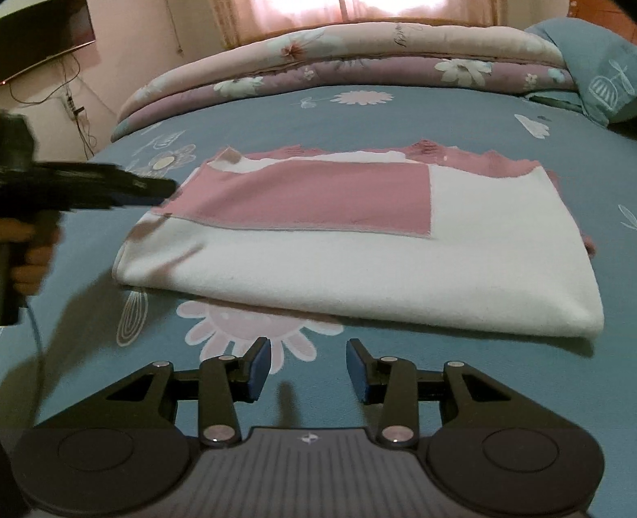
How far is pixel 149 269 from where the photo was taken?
10.32 inches

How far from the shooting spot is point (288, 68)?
808 millimetres

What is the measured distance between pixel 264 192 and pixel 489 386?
289 millimetres

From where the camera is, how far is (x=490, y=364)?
161 millimetres

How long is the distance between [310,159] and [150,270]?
0.744 feet

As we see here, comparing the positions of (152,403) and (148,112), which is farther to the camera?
(148,112)

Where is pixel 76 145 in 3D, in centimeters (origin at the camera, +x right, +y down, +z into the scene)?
(-133.6, -66.3, 119.7)

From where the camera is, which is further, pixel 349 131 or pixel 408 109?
pixel 408 109

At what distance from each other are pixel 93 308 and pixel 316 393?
258 mm

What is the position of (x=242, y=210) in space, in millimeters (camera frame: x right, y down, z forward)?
(-77, -50, 300)

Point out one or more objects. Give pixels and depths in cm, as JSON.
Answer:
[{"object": "garment", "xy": [360, 273], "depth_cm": 21.6}]

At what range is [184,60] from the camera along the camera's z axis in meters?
1.855

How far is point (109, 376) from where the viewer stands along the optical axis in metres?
0.193

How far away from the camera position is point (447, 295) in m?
0.187

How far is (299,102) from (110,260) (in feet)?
1.894

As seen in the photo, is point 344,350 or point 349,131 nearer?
point 344,350

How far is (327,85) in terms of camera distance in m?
0.812

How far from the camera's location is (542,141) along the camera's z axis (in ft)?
1.272
